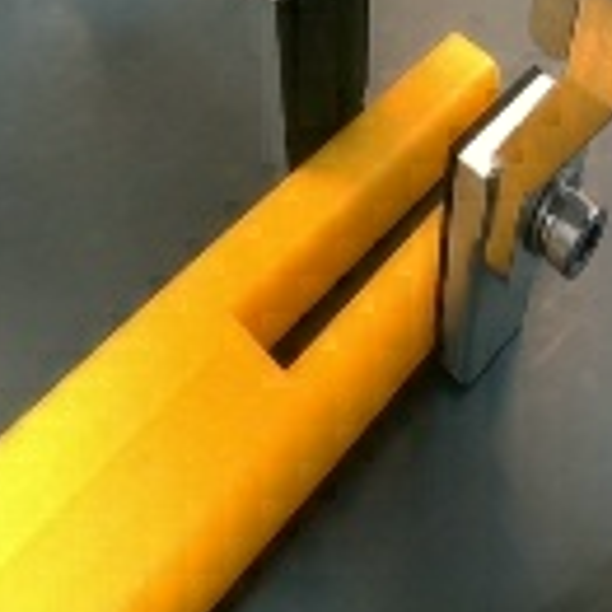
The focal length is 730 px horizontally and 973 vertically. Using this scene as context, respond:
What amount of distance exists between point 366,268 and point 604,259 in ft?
0.164

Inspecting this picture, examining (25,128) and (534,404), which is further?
(25,128)

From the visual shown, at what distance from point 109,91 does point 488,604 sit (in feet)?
0.435

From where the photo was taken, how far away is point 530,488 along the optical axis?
12.5 centimetres

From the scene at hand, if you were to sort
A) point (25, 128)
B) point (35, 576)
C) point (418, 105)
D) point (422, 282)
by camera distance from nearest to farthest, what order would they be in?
point (35, 576) < point (422, 282) < point (418, 105) < point (25, 128)

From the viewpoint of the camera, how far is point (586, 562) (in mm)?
117

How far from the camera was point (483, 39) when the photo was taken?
189 mm

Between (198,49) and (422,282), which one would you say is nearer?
(422,282)

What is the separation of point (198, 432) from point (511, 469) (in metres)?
0.055

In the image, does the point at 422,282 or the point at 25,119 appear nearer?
the point at 422,282

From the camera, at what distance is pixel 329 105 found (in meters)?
0.149

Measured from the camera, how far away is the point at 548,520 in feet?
0.399

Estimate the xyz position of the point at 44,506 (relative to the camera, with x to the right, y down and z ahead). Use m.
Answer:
(-0.039, 0.023, 0.111)

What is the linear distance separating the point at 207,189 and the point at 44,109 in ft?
0.161

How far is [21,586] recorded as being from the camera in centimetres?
10.5

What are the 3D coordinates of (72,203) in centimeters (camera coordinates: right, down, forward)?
(-5.2, -1.7, 17.1)

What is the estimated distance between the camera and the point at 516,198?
0.356 feet

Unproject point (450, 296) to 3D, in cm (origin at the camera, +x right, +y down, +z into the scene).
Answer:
(2.4, -0.1, 12.1)

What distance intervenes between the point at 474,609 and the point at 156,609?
50mm

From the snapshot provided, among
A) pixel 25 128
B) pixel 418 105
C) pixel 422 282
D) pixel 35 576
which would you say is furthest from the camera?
pixel 25 128

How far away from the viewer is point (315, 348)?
12.6cm

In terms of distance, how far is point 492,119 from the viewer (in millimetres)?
108

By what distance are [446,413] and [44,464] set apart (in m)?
0.070
